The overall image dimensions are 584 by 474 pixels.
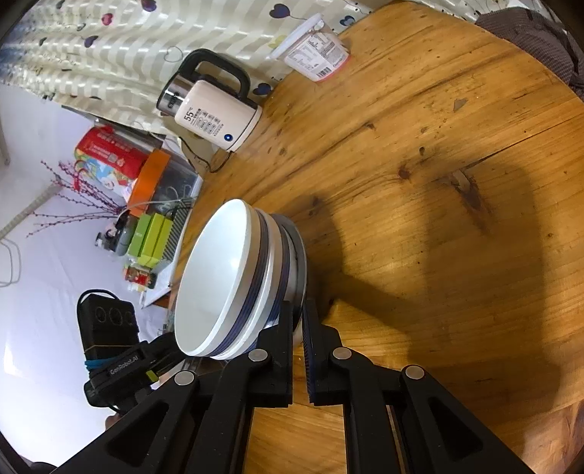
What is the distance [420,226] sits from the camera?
0.419 feet

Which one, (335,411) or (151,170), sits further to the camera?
(151,170)

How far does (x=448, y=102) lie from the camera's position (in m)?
0.133

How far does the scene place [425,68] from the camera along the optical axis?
0.161m

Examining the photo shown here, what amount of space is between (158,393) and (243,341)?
0.071 meters

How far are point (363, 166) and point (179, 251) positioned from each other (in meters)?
0.647

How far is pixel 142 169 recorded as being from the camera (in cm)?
68.8

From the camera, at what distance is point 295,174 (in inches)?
10.51

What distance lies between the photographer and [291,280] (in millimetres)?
131

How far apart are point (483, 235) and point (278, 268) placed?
0.377 feet

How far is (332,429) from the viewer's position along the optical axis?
11.2 cm

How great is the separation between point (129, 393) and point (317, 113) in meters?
0.396

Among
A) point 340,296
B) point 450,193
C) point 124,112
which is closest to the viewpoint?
point 450,193

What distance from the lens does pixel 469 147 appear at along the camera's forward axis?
113 millimetres

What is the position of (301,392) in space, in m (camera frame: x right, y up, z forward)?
(0.007, -0.113, 0.144)

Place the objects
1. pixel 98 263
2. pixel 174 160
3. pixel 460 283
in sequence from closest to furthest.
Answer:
pixel 460 283 → pixel 174 160 → pixel 98 263

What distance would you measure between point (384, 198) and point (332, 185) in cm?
6.2

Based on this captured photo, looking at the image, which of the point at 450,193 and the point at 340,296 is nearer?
the point at 450,193

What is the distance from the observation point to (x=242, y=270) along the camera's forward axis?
115mm

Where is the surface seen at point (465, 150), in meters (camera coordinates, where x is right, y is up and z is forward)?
(0.113, 0.058, 0.115)

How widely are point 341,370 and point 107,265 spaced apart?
4.668ft

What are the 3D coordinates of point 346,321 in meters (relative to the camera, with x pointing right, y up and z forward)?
(0.036, -0.055, 0.144)

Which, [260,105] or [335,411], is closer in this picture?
[335,411]
